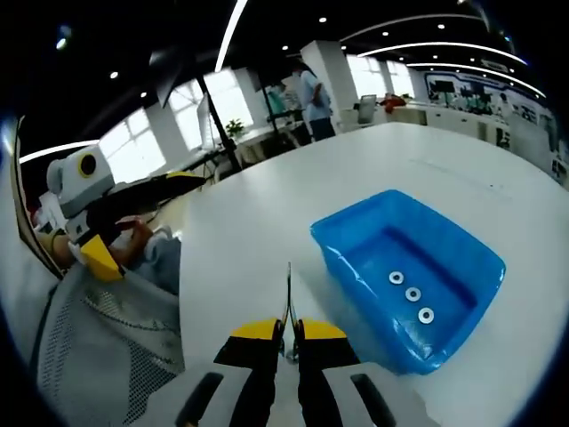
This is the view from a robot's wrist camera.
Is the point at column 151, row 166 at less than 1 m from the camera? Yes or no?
No
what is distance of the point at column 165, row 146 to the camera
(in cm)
Depth: 316.2 cm.
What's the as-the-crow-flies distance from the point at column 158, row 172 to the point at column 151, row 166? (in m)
The distance is about 0.222 m.
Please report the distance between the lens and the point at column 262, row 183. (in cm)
48.9 cm.
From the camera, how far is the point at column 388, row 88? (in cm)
It's about 405.8 cm away.
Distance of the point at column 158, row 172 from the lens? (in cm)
It's roughly 329.7 cm from the lens.
